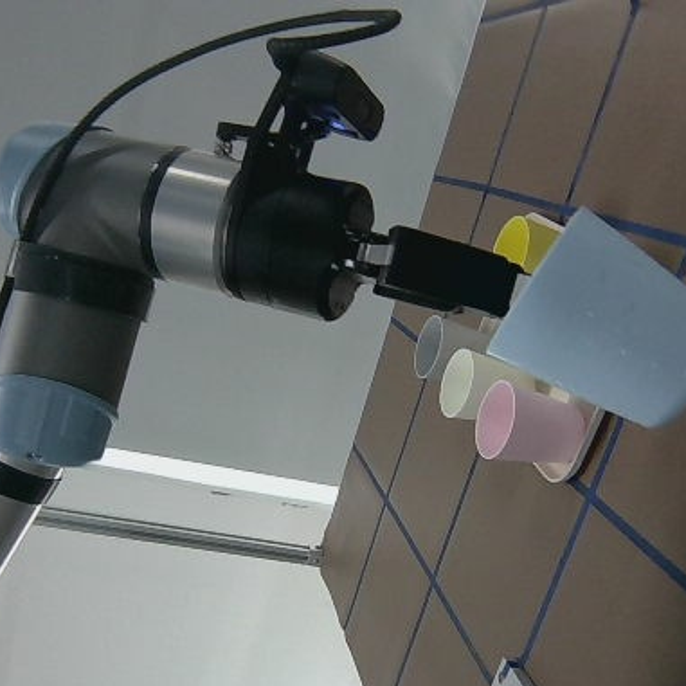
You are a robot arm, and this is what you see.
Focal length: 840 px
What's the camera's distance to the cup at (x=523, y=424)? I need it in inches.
about 30.0 inches
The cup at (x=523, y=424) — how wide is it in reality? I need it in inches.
about 2.7 inches
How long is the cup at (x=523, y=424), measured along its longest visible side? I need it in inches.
about 3.9 inches
